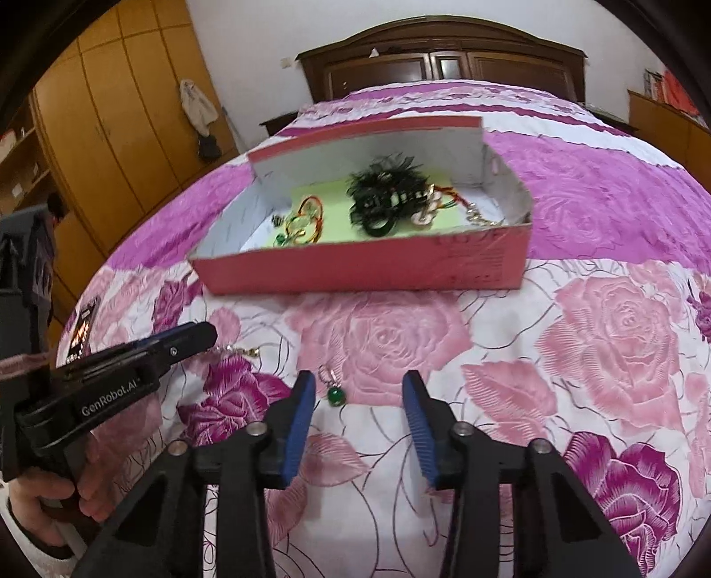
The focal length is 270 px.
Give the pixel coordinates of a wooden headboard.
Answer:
[439,58]

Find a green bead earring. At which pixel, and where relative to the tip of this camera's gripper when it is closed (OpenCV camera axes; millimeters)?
(333, 393), offset (-13, 8, 11)

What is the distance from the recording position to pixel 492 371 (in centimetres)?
13.1

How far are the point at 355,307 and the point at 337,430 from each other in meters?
0.084

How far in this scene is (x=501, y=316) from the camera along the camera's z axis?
0.151m

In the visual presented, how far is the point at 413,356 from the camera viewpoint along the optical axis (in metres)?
0.150

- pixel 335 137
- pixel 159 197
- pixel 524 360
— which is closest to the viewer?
pixel 524 360

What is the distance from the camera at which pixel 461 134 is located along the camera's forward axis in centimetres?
21.4

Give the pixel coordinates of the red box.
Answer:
[365,271]

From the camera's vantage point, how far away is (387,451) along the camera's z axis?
4.57 inches

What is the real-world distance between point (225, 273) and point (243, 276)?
0.057ft

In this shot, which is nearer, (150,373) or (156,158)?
(150,373)

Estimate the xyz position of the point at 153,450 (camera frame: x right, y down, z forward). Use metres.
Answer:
(-0.141, 0.098, 0.130)

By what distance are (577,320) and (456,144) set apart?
0.202 meters

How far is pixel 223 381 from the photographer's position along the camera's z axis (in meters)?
0.165

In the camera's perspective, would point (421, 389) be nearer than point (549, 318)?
Yes

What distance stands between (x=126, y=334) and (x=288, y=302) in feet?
0.710

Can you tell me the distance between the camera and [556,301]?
145 millimetres

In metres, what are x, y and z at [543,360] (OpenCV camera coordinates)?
(0.103, 0.028, 0.123)

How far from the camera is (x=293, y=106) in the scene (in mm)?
1683
